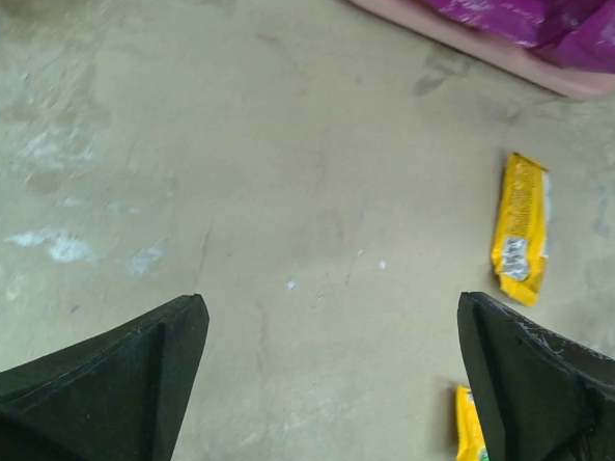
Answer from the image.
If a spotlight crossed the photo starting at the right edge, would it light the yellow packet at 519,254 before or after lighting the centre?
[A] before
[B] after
A
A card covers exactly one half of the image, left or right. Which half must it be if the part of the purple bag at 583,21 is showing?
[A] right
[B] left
B
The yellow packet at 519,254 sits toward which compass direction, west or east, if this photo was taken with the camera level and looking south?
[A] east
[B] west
B
